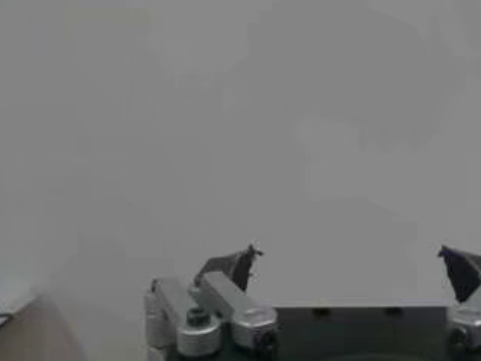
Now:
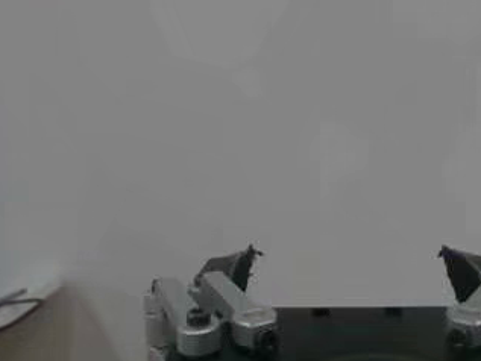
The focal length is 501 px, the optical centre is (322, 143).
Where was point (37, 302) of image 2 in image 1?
[7, 317]
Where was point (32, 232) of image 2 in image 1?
[5, 246]
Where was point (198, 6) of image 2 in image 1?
[173, 23]
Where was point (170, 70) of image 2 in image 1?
[146, 86]
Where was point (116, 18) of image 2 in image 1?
[92, 34]
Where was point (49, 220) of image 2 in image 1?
[22, 234]
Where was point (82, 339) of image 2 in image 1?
[55, 353]
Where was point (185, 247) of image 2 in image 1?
[160, 262]
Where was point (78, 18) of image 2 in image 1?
[53, 33]
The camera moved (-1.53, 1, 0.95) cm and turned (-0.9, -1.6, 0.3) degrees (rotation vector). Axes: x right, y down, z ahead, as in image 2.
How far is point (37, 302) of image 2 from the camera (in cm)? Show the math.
In image 1: (7, 317)
Lens distortion: small
Corrected for the turn = (7, 317) rotated by (0.9, 1.6, -0.3) degrees = (29, 307)
Shift in x = 29 - 37 = -8 px, too small to triangulate
Estimated depth ≈ 59.3 cm
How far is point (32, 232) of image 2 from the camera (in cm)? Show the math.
In image 1: (5, 246)
Lens distortion: small
Corrected for the turn = (5, 246) rotated by (0.9, 1.6, -0.3) degrees = (26, 238)
Shift in x = 26 - 32 = -6 px, too small to triangulate
Estimated depth ≈ 68.9 cm
